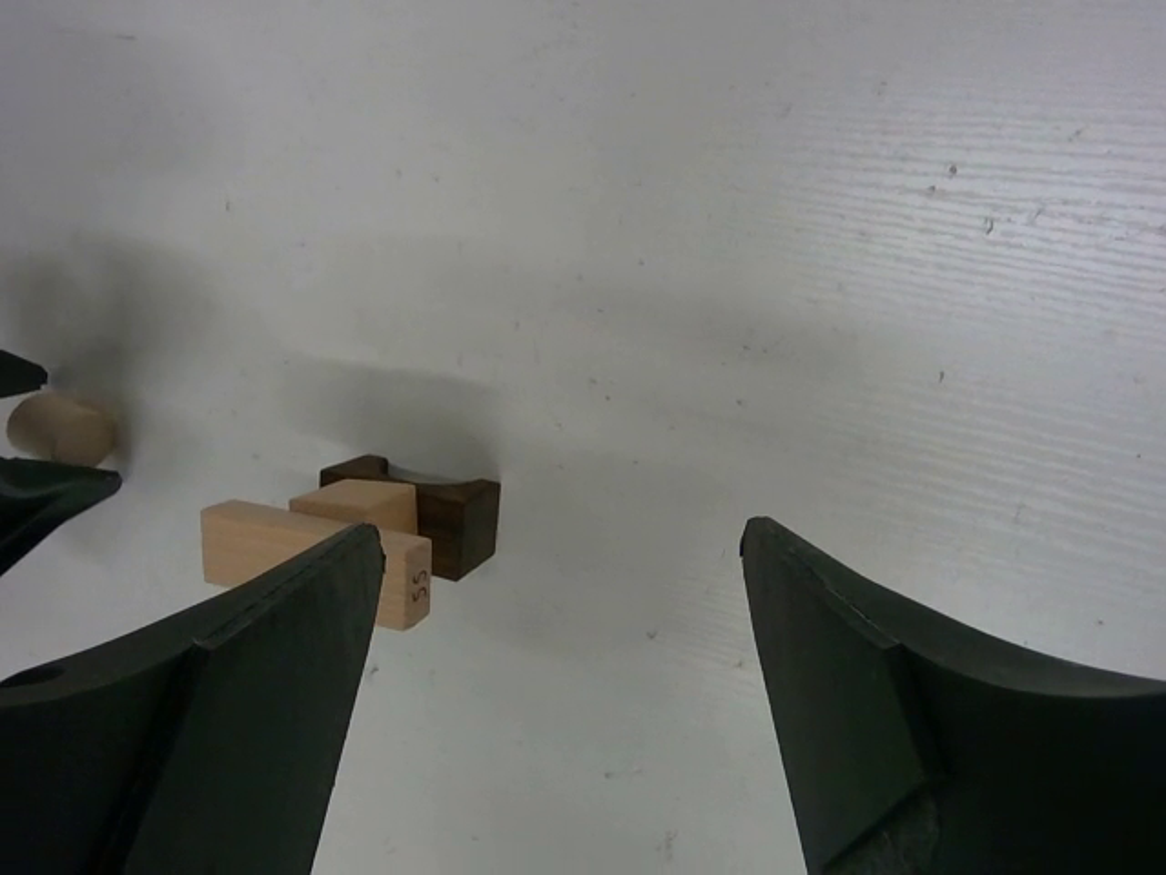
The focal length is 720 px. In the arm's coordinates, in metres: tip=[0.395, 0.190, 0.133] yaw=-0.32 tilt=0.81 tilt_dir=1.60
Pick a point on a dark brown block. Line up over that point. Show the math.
Dark brown block: pixel (456, 511)
Spot straight below the gripper: (674, 461)
Error right in the picture ~ -0.069 m
Error up in the picture ~ -0.015 m
Picture right, in the arm's axes = (cos(yaw), sin(yaw)) = (cos(-0.32), sin(-0.32)) = (0.949, -0.315)
Picture up, in the arm's axes = (-sin(yaw), cos(yaw)) = (0.315, 0.949)
Move = error right * picture right + error up * picture up = -0.069 * (0.949, -0.315) + (-0.015) * (0.315, 0.949) = (-0.070, 0.008) m
Target = tip + move = (0.395, 0.190) + (-0.070, 0.008) = (0.325, 0.198) m
Distance to move = sqrt((-0.070)**2 + 0.008**2) = 0.070 m
Lined up already (within 0.02 m)? 0.070 >= 0.02, so no
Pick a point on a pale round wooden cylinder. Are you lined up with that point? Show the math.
Pale round wooden cylinder: pixel (55, 427)
Spot straight below the gripper: (674, 461)
Error right in the picture ~ -0.265 m
Error up in the picture ~ 0.008 m
Picture right, in the arm's axes = (cos(yaw), sin(yaw)) = (cos(-0.32), sin(-0.32)) = (0.949, -0.315)
Picture up, in the arm's axes = (-sin(yaw), cos(yaw)) = (0.315, 0.949)
Move = error right * picture right + error up * picture up = -0.265 * (0.949, -0.315) + 0.008 * (0.315, 0.949) = (-0.249, 0.091) m
Target = tip + move = (0.395, 0.190) + (-0.249, 0.091) = (0.146, 0.281) m
Distance to move = sqrt((-0.249)**2 + 0.091**2) = 0.265 m
Lined up (within 0.02 m)? 0.265 >= 0.02, so no
